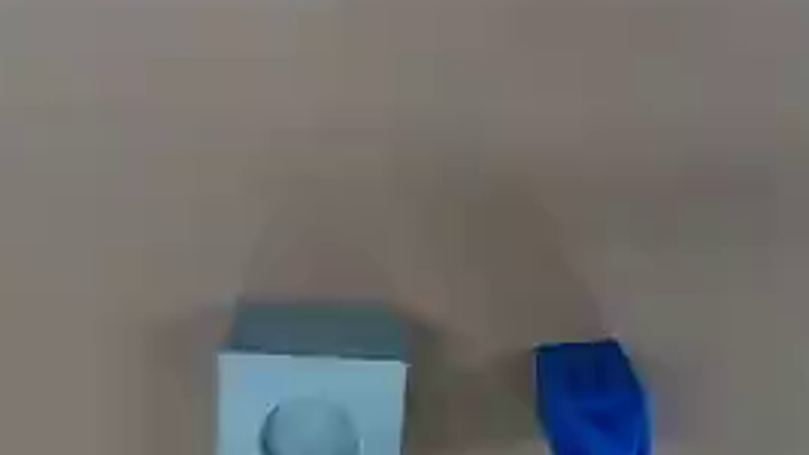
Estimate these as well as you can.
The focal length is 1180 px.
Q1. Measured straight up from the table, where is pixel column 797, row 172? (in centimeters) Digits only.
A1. 0.0

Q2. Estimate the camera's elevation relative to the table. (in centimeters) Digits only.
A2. 61.7

